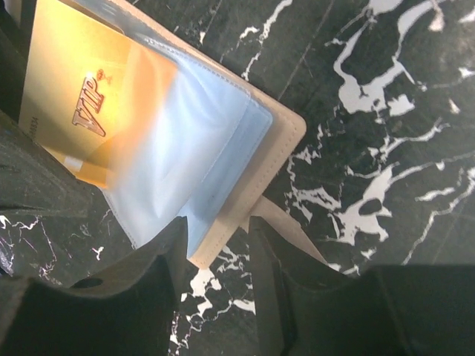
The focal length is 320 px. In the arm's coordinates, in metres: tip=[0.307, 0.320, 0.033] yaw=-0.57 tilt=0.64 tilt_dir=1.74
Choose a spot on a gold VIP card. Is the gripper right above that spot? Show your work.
Gold VIP card: at (99, 79)
Where the gripper would land: (213, 210)
Error right in the image ≈ -0.047 m
Error up in the image ≈ 0.061 m
Image right, in the arm's axes = (cos(yaw), sin(yaw)) = (cos(-0.57), sin(-0.57)) = (0.842, -0.540)
Image up, in the arm's axes = (-sin(yaw), cos(yaw)) = (0.540, 0.842)
Move = error right · image right + error up · image up = -0.047 · (0.842, -0.540) + 0.061 · (0.540, 0.842) = (-0.007, 0.077) m
Target = tip + move = (0.307, 0.320) + (-0.007, 0.077) = (0.300, 0.397) m
Distance to move = √((-0.007)² + 0.077²) = 0.077 m
Lined up (within 0.02 m)? 0.077 ≥ 0.02, so no
